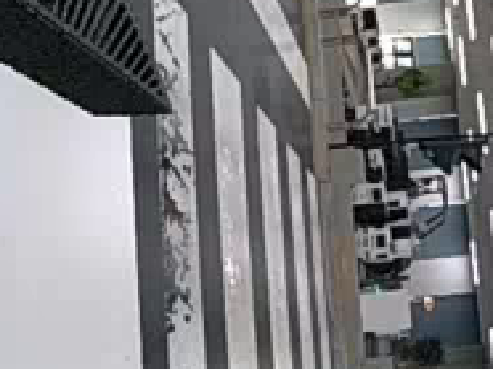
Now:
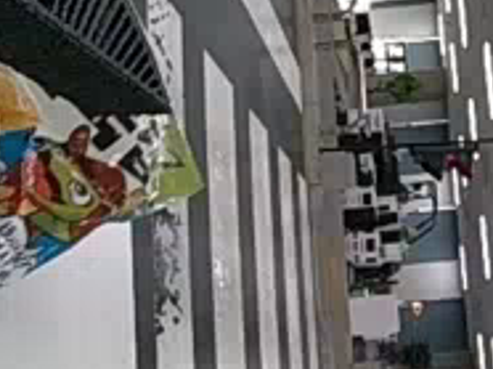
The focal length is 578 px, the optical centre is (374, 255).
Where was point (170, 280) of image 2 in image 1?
[181, 278]
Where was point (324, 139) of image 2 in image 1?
[333, 135]
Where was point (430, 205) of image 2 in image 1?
[440, 200]
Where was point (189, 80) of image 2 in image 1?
[196, 79]
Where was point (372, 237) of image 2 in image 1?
[382, 233]
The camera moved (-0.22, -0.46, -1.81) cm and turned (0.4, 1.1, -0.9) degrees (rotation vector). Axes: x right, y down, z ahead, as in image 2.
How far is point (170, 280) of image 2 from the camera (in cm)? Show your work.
Same point in image 1: (181, 278)
Lens distortion: small
Corrected for the turn = (181, 278) rotated by (-0.4, -1.1, 0.9) degrees = (168, 279)
Shift in x = 168 - 170 = -2 px, too small to triangulate
Depth by eye: about 261.8 cm
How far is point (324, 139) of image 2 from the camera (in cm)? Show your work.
Same point in image 1: (333, 135)
Lens distortion: small
Corrected for the turn = (333, 135) rotated by (-0.4, -1.1, 0.9) degrees = (324, 138)
Shift in y = 138 - 139 = -1 px, too small to triangulate
Depth by eye: about 716.7 cm
